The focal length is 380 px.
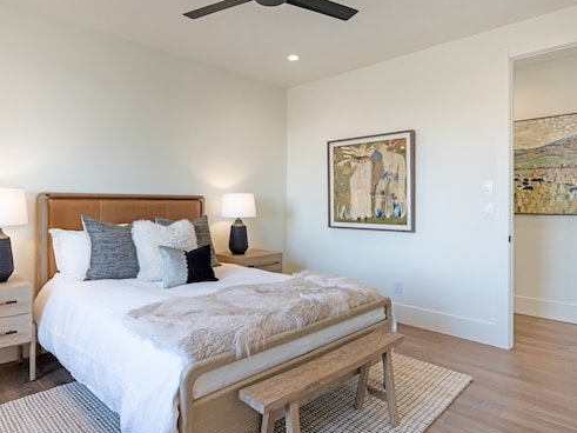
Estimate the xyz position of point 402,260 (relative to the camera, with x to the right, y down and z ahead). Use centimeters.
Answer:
(116, 45, 400)

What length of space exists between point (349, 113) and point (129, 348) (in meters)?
3.48

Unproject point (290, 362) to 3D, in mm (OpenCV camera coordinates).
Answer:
(8, 712, 1885)

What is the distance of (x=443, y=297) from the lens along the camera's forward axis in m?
3.72

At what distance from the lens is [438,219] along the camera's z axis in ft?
12.2

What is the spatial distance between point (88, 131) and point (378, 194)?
9.42 feet

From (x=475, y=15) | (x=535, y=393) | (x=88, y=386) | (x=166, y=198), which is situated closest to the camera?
(x=88, y=386)

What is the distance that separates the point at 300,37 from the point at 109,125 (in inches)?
73.4

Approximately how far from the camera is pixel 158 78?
3.59 m

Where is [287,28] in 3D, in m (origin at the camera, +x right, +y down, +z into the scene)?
(-0.01, -1.59, 3.19)

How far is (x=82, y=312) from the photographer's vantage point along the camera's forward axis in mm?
2144

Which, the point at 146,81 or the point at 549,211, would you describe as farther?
the point at 549,211

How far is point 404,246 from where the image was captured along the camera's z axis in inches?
156

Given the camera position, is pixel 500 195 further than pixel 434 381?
Yes

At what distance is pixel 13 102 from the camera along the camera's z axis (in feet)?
8.92

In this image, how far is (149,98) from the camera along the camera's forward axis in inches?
139

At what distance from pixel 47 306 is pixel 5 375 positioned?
60cm

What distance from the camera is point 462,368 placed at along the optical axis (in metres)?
2.93

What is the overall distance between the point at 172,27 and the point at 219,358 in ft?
9.02

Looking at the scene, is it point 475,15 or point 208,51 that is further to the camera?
point 208,51

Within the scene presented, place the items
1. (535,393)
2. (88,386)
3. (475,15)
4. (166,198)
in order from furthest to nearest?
(166,198) → (475,15) → (535,393) → (88,386)

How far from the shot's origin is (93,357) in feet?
6.42

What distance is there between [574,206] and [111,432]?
15.0 ft
